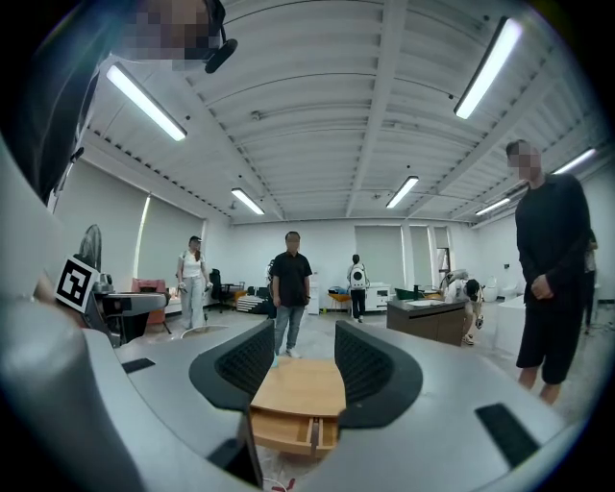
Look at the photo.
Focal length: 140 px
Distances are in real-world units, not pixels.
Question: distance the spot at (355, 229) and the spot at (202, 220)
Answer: Around 4.31 meters

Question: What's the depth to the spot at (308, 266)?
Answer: Around 1.89 meters

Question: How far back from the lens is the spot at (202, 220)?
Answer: Around 3.44 meters

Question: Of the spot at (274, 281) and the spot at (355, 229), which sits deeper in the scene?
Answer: The spot at (355, 229)

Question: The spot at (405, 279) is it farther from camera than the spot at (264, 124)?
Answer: Yes

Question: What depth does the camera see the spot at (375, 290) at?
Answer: Around 3.23 meters

